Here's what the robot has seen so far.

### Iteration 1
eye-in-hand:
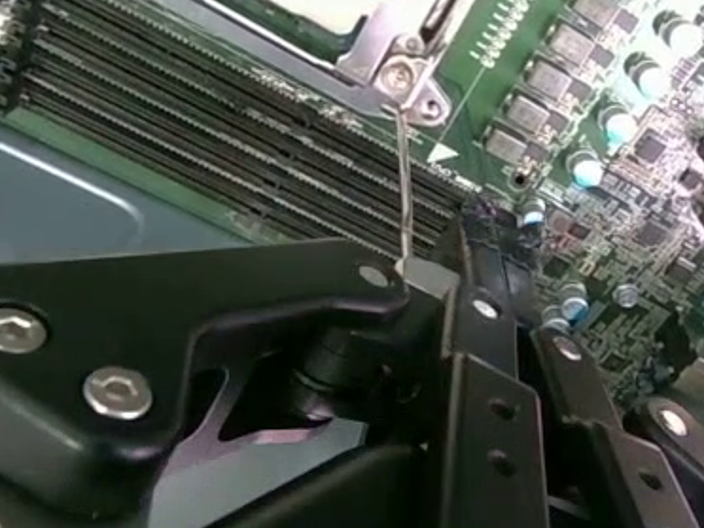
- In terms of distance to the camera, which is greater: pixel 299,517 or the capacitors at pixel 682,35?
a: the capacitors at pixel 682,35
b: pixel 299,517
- a
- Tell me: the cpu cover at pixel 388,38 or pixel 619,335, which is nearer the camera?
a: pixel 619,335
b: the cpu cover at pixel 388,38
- b
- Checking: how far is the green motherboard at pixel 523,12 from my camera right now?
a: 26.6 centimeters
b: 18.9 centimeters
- b
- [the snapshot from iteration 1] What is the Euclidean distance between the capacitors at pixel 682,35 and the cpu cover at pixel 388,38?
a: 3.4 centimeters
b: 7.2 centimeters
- b
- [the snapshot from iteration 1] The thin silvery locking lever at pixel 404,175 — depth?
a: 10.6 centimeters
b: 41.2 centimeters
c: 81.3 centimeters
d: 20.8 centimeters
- d

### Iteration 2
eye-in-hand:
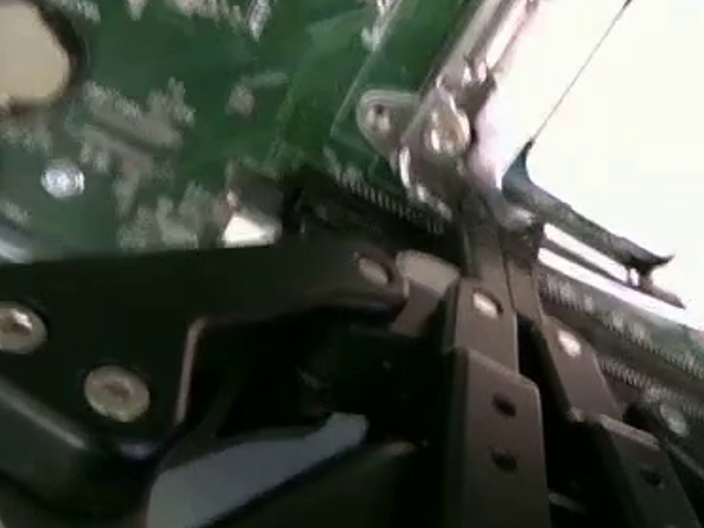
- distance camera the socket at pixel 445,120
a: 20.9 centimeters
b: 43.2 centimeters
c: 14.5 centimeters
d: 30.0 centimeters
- c
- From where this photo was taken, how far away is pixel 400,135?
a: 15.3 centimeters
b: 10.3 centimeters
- a
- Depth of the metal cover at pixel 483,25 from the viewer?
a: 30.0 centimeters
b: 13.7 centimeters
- b
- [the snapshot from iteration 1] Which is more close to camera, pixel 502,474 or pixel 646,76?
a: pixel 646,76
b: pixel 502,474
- b
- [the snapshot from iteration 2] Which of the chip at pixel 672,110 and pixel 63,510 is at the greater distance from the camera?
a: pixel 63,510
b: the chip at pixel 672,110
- b
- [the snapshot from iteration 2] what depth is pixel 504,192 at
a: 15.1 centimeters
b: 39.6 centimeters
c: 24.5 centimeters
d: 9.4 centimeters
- a
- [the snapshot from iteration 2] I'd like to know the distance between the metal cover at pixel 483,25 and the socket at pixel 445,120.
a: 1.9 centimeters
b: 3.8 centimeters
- a
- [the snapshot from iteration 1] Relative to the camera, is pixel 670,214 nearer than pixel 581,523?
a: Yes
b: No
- b
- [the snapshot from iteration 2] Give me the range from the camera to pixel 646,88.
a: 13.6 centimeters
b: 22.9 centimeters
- a
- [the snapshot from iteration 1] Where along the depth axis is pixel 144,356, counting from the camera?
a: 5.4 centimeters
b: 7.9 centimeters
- b
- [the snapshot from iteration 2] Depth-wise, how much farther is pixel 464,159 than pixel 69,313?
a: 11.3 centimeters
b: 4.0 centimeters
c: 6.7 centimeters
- c
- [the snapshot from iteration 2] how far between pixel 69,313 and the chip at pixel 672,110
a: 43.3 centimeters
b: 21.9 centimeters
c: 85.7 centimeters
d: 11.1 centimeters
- d
